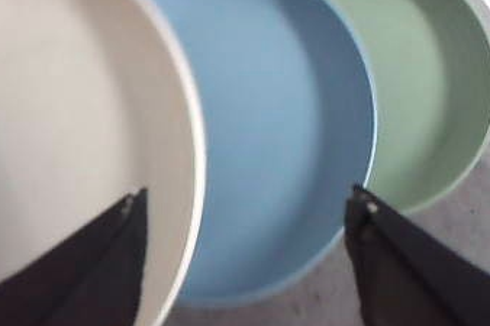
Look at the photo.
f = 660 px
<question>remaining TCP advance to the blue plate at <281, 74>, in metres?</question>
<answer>Around 0.256 m forward.</answer>
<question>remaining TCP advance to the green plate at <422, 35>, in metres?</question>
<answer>Around 0.367 m forward.</answer>
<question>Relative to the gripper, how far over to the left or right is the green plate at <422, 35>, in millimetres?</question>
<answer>133 mm right or so.</answer>
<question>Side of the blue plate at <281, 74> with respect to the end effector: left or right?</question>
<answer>Should be right.</answer>
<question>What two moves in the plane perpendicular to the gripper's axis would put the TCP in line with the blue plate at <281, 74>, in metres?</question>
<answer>Move 0.020 m right and 0.066 m down.</answer>
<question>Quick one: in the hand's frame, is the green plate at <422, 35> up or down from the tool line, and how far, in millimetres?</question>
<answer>It's 75 mm down.</answer>
